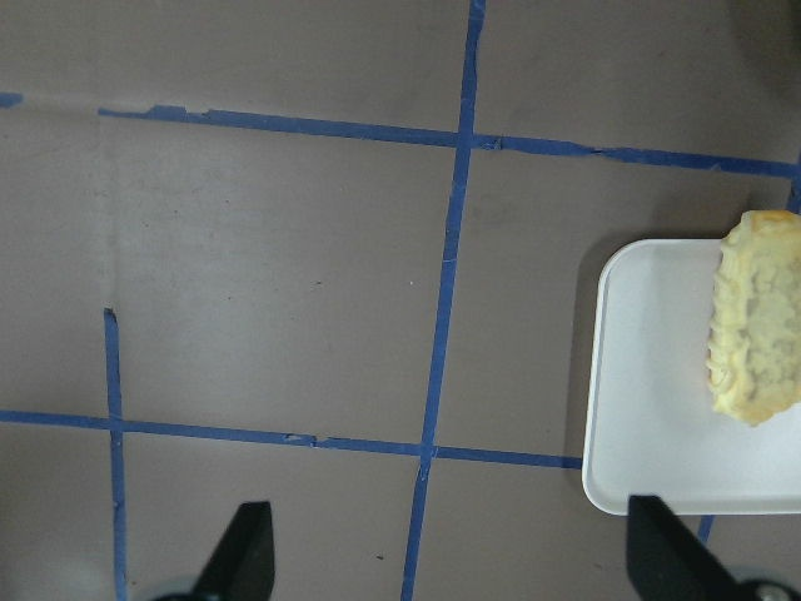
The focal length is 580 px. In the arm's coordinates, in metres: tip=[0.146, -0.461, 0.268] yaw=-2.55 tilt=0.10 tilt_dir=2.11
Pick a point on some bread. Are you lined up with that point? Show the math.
Bread: pixel (755, 341)
Spot straight below the gripper: (421, 301)
Error right in the picture ≈ 0.223 m
Error up in the picture ≈ -0.023 m
Picture right, in the arm's axes = (cos(yaw), sin(yaw)) = (cos(-2.55), sin(-2.55)) = (-0.830, -0.558)
Picture up, in the arm's axes = (-sin(yaw), cos(yaw)) = (0.558, -0.830)
Move = error right × picture right + error up × picture up = 0.223 × (-0.830, -0.558) + (-0.023) × (0.558, -0.830) = (-0.198, -0.105) m
Target = tip + move = (0.146, -0.461) + (-0.198, -0.105) = (-0.052, -0.566) m
Length of the move = √((-0.198)² + (-0.105)²) = 0.224 m
Lined up (within 0.02 m)? 0.224 ≥ 0.02, so no
